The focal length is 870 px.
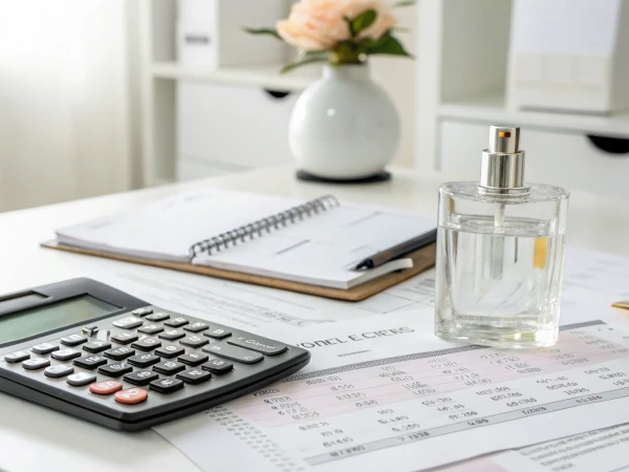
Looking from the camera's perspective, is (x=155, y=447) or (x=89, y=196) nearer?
(x=155, y=447)

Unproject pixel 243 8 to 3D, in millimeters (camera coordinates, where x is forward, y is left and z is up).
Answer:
(2193, 179, 573)

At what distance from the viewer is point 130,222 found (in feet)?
3.00

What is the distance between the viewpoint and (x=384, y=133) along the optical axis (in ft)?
3.87

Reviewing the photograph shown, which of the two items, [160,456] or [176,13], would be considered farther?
[176,13]

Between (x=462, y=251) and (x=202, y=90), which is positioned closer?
(x=462, y=251)

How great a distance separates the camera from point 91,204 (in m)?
1.07

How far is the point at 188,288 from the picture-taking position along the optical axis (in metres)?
0.74

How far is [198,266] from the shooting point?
79 cm

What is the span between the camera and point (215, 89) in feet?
7.05

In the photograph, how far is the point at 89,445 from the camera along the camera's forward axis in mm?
453

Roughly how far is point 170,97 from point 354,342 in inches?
71.9

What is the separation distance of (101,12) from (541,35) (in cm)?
122

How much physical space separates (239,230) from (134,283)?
0.14 meters

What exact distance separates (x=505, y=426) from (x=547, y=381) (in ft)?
0.24

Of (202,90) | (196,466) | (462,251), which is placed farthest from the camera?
(202,90)

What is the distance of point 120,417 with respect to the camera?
1.50 feet

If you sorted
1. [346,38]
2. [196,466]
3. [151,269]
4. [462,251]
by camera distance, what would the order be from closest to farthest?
[196,466]
[462,251]
[151,269]
[346,38]

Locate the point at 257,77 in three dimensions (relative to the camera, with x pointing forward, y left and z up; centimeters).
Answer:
(202, 13, 37)

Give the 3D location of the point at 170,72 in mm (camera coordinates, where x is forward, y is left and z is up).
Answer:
(2191, 364, 412)

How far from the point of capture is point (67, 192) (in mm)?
2281

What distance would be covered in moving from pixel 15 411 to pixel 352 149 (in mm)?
739

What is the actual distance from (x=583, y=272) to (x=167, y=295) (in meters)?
0.37
